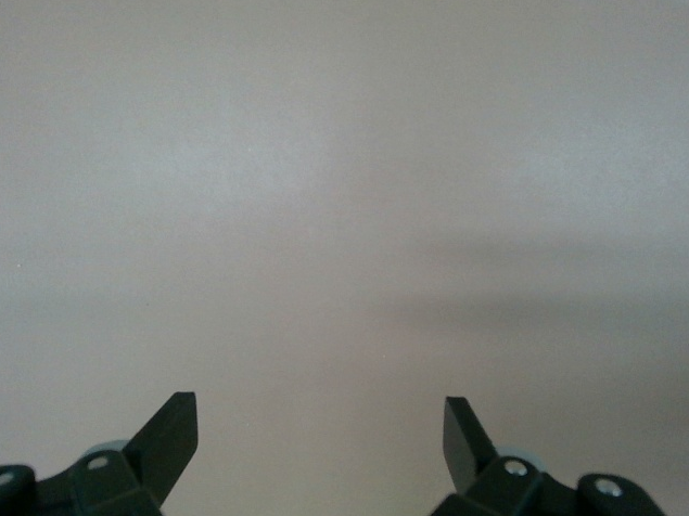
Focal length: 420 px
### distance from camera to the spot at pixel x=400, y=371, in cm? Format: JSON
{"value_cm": 61.4}

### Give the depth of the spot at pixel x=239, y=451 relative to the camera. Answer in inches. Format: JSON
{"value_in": 25.2}

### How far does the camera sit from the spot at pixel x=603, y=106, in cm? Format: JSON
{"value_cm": 56.0}

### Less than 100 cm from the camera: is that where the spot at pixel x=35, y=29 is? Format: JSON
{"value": true}

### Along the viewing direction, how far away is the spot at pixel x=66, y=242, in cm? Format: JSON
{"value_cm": 61.2}

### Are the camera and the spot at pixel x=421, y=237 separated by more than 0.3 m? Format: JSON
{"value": true}

